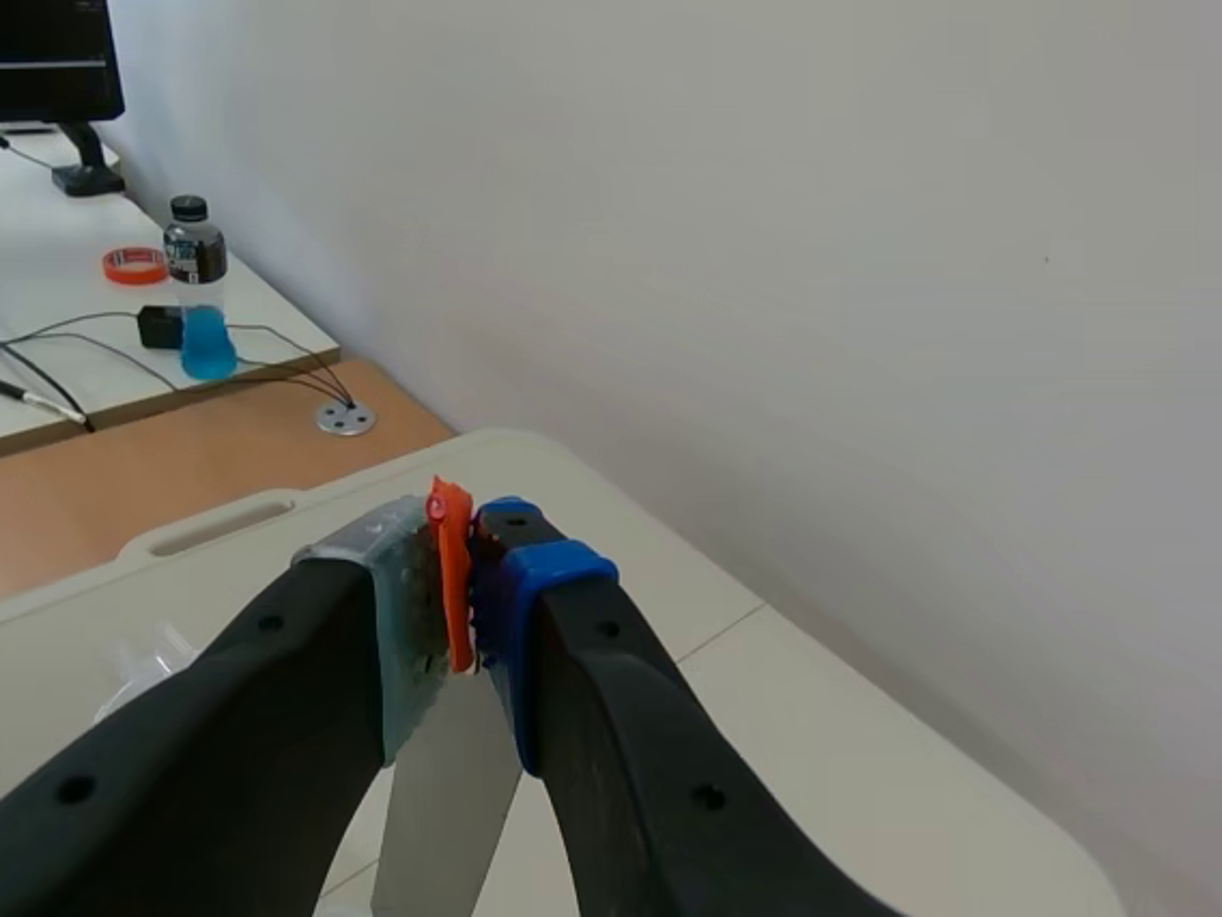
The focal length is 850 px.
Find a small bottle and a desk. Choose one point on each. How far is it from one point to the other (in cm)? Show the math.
Small bottle: at (201, 315), depth ≈ 106.2 cm
Desk: at (41, 410), depth ≈ 98.2 cm
Offset in the image plane ≈ 20.3 cm
Depth offset = 106.2 − 98.2 = 8.0 cm
Distance = √(offset in the image plane² + depth offset²) = √(20.3² + 8.0²) = 21.8 cm
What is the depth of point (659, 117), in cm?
68.5
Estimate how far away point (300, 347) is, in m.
1.165
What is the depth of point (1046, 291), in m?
0.521
